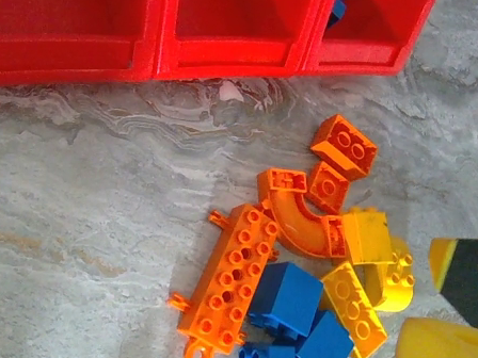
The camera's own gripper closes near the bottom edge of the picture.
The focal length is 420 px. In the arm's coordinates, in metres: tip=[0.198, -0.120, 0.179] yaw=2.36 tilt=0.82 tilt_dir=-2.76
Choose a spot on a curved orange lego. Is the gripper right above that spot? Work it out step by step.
Curved orange lego: pixel (313, 234)
Where the gripper would land: (70, 325)
Error right in the image ≈ 0.172 m
Error up in the image ≈ 0.064 m
Image right, in the arm's axes = (cos(yaw), sin(yaw)) = (cos(2.36), sin(2.36)) = (-0.710, 0.704)
Image up, in the arm's axes = (-sin(yaw), cos(yaw)) = (-0.704, -0.710)
Move = error right * image right + error up * image up = 0.172 * (-0.710, 0.704) + 0.064 * (-0.704, -0.710) = (-0.167, 0.076) m
Goal = tip + move = (0.198, -0.120) + (-0.167, 0.076) = (0.031, -0.044) m
Distance to move = sqrt((-0.167)^2 + 0.076^2) = 0.183 m
Lined up (within 0.02 m)? 0.183 >= 0.02, so no
